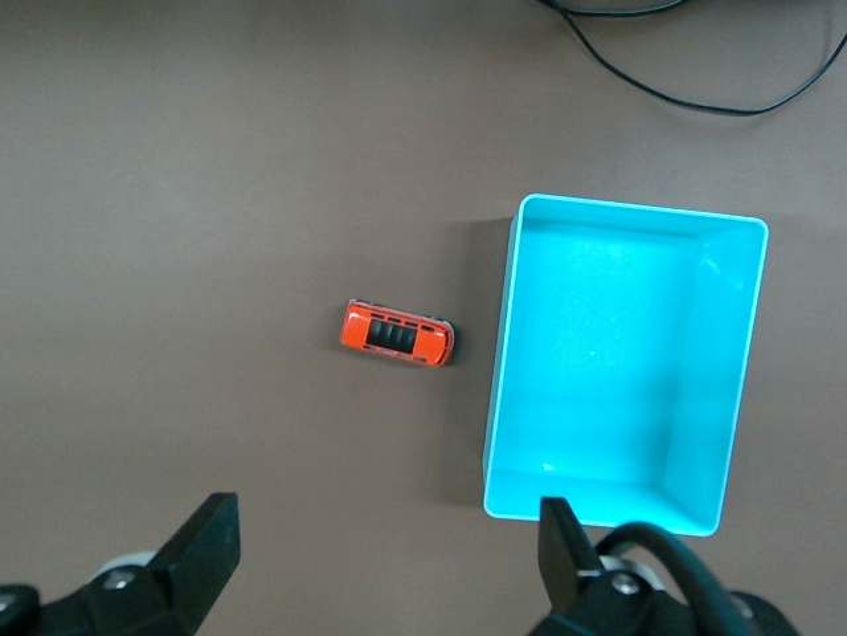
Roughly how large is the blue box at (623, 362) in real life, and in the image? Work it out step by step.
Physical size ≈ 31.6 cm
Edges: (604, 525), (642, 206)
Size in the image = √((642 - 604)² + (525 - 206)²) = 321 px
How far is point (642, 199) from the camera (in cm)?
57.7
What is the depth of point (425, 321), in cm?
55.4
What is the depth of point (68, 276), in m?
0.586
